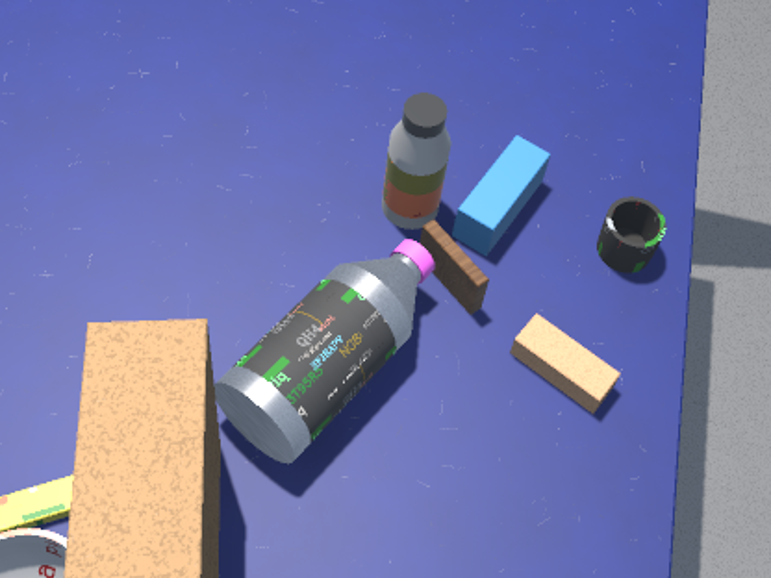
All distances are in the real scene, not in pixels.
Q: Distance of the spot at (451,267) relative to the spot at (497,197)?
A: 6.8 centimeters.
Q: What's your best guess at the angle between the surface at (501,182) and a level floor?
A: 0°.
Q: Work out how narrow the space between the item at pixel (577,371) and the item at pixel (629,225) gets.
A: 8.1 centimeters.
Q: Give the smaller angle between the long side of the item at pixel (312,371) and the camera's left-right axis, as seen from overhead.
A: 50°.
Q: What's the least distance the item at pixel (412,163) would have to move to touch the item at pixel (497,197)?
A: 1.9 centimeters.
